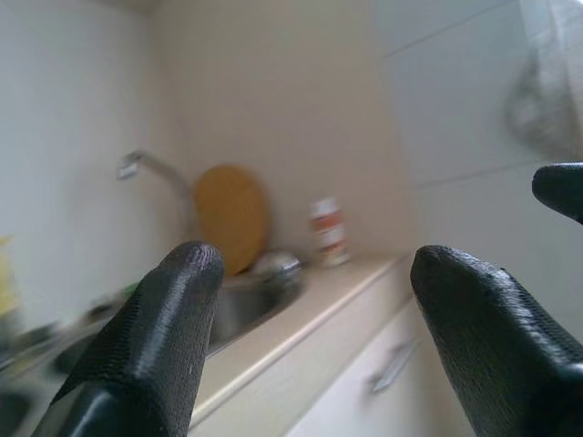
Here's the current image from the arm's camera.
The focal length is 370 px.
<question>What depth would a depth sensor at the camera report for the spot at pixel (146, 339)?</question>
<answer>approximately 59 mm</answer>
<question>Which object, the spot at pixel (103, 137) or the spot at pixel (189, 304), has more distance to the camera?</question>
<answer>the spot at pixel (103, 137)</answer>
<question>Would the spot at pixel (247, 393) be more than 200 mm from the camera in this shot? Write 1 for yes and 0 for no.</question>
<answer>1</answer>
